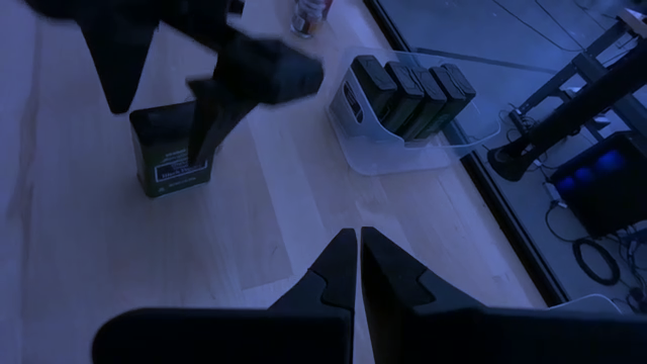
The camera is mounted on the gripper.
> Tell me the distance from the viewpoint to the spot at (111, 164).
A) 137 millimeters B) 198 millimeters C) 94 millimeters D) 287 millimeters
D
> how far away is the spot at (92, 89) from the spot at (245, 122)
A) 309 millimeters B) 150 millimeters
B
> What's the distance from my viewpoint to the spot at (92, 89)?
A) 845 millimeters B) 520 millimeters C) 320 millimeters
C
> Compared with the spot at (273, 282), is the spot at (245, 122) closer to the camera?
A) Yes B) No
B
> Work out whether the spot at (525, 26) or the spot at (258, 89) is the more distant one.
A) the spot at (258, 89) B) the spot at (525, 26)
B
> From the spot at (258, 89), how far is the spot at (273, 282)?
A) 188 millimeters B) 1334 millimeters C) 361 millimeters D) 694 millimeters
A
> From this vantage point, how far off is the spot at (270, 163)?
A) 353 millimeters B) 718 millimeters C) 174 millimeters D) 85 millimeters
A
